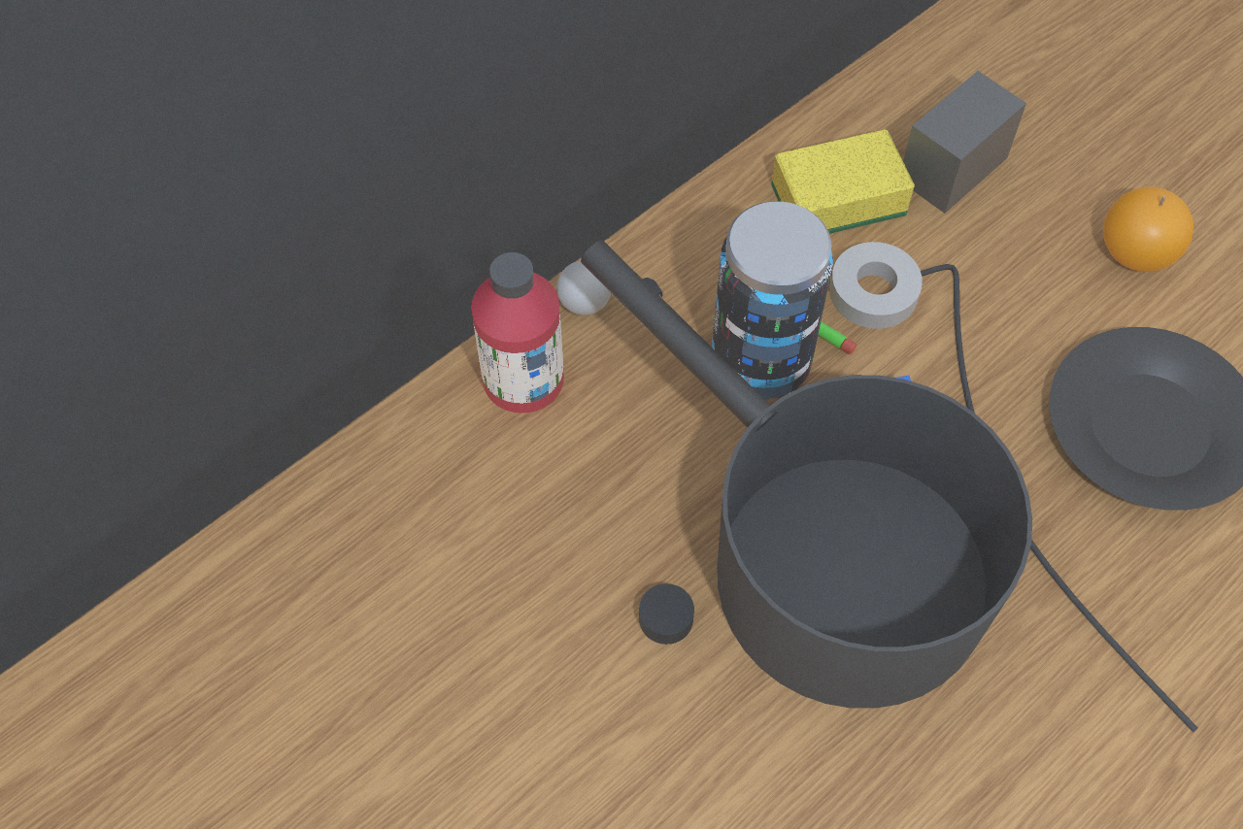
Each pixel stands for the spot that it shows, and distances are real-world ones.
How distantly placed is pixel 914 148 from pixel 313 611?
0.596 meters

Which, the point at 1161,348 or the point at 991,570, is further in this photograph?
the point at 1161,348

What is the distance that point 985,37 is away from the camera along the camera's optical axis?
4.312ft

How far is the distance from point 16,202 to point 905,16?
4.157ft

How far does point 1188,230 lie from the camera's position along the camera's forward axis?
1144 millimetres

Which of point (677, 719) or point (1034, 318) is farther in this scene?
point (1034, 318)

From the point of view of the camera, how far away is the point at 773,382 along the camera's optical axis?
3.606 feet

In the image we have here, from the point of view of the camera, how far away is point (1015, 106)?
46.62 inches

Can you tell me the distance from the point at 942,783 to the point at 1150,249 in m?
0.454

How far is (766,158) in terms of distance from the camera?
124.4cm

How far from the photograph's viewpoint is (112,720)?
3.276 ft

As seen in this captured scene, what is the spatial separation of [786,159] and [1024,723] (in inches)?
18.94

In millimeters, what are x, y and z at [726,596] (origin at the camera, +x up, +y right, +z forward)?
(-125, 72, 1006)

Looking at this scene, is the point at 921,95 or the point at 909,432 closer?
the point at 909,432

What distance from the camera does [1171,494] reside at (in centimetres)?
107.0

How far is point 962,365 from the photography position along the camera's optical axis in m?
1.136

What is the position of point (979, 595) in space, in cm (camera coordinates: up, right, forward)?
(-12.8, 25.3, 104.0)
